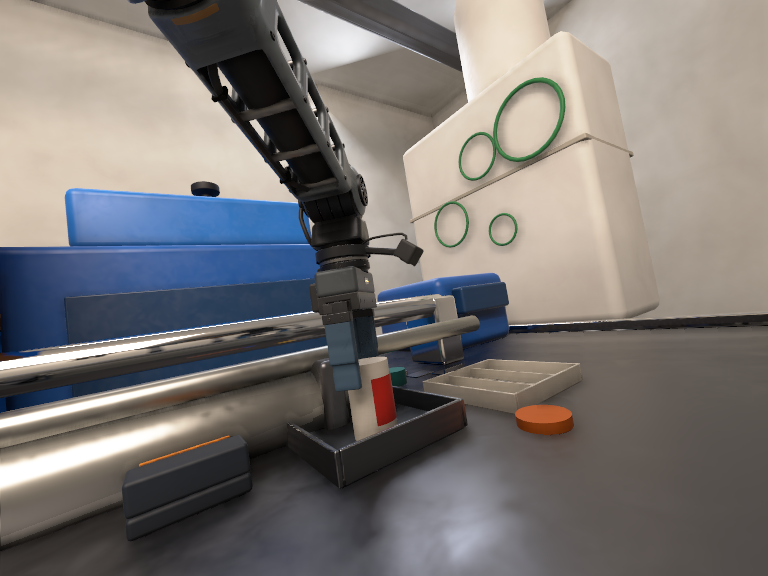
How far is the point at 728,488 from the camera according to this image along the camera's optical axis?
224mm

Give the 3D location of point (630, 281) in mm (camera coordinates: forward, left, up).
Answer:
(1066, -811, 21)

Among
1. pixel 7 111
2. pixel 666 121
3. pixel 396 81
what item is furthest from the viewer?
pixel 396 81

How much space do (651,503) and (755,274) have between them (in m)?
2.08

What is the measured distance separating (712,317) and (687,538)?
81.8cm

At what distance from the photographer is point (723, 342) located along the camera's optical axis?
0.61 meters

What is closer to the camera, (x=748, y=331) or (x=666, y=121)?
(x=748, y=331)

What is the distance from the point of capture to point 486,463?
1.007 feet

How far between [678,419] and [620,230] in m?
0.95

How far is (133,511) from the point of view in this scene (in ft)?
0.89

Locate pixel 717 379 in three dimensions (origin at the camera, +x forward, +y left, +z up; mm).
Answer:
(429, -441, -121)

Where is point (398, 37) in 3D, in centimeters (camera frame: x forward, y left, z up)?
(163.4, -7.3, 126.2)

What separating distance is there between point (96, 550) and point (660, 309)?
7.895ft

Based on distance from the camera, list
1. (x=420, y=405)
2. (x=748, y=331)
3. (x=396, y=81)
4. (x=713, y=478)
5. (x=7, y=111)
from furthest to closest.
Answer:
(x=396, y=81) > (x=7, y=111) > (x=748, y=331) > (x=420, y=405) > (x=713, y=478)

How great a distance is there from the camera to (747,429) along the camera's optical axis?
0.30 metres

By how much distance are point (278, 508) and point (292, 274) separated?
618mm

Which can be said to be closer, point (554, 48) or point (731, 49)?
point (554, 48)

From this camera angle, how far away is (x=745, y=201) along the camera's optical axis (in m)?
1.55

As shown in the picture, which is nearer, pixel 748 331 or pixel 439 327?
pixel 439 327

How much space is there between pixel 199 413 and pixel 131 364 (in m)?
0.17

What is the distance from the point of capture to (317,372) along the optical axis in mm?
454

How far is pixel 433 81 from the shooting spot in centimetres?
264.1

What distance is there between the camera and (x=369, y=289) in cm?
41.9
